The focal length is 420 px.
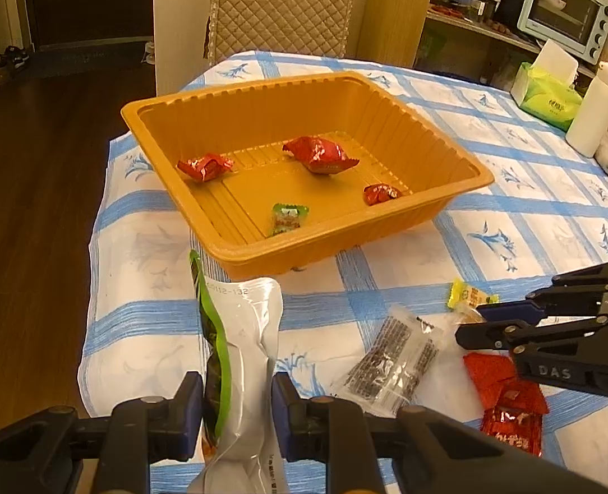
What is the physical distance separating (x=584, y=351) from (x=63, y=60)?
3036 millimetres

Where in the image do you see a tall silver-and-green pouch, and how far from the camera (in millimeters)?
(244, 351), 138 millimeters

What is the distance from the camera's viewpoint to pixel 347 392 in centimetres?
23.8

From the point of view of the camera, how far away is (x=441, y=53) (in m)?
1.474

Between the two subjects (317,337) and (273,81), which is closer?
(317,337)

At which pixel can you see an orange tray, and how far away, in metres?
(446,194), 0.315 metres

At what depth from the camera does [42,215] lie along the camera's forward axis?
1.289 m

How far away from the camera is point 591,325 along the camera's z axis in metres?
0.196

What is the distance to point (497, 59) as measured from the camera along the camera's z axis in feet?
4.782

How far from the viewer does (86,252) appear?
3.963 feet

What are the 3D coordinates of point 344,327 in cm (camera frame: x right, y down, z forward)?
(2.9, 5.6, 28.9)

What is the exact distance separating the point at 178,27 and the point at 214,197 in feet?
3.971

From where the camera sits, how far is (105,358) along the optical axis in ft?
0.814

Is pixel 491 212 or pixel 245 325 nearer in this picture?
pixel 245 325

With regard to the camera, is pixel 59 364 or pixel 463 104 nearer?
pixel 463 104

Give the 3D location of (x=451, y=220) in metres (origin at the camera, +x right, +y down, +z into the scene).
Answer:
(0.148, -0.028, 0.401)

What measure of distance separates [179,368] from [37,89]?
8.124 feet

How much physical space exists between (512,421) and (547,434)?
0.050m

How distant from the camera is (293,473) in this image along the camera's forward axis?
0.209 m
